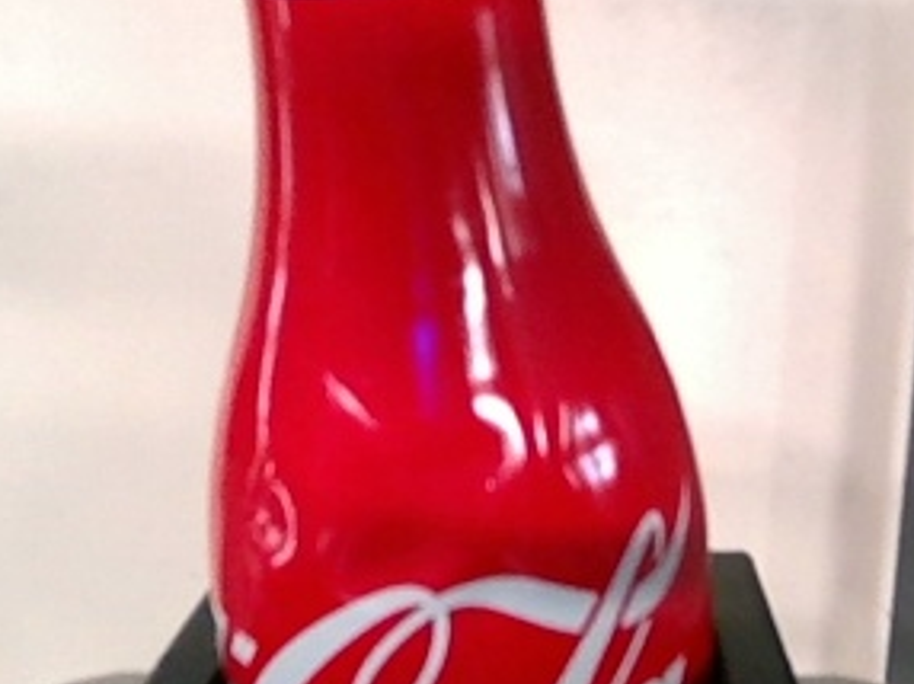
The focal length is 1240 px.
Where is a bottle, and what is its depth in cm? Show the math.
Location: (464, 567)
Edges: (241, 329), (647, 329)
Apparent span = 647 − 241 = 406 px
Actual span ≈ 3.7 cm
Distance from the camera = focal length × actual span / apparent span = 1240 × 3.7 / 406 = 11.3 cm
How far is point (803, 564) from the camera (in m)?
0.246
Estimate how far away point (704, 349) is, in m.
0.245
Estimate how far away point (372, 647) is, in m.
0.107
